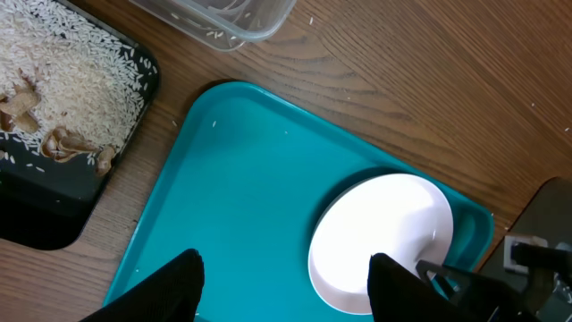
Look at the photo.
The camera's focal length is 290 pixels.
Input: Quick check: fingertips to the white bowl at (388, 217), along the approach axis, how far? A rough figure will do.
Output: The white bowl is 8 inches ahead.
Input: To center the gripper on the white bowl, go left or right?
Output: right
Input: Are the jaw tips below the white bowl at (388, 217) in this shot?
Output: Yes.
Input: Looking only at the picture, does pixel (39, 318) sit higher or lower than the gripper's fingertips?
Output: Pixel (39, 318) is lower in the picture.
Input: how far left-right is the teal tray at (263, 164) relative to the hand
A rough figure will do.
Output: About 1 inch to the left.
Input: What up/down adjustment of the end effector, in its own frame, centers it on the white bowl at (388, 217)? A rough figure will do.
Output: The gripper should go 6 inches down.
